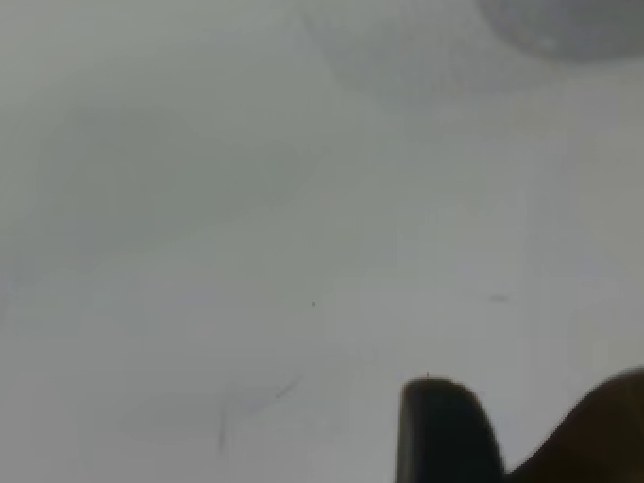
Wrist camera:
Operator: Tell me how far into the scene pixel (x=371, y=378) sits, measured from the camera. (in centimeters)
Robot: 42
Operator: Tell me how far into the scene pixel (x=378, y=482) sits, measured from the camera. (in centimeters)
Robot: 11
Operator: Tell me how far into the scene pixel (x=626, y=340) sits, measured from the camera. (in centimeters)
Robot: 43
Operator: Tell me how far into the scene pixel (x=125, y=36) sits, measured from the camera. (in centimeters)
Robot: 45
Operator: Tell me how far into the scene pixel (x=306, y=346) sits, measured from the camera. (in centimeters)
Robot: 42
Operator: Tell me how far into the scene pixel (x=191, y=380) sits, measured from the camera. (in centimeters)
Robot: 41
